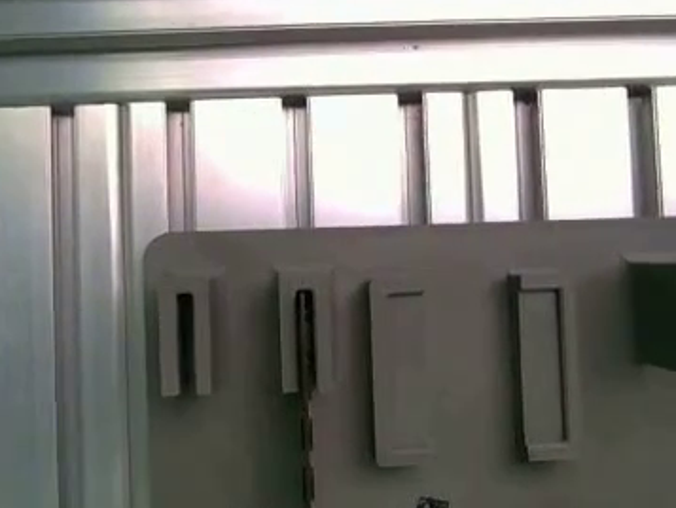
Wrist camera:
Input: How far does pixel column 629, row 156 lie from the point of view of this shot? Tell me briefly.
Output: Somewhere near 10.4 inches.
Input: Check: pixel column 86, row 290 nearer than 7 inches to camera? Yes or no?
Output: no
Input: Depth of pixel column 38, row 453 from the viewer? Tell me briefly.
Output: Approximately 9.7 inches.
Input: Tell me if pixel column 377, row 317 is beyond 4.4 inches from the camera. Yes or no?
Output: yes
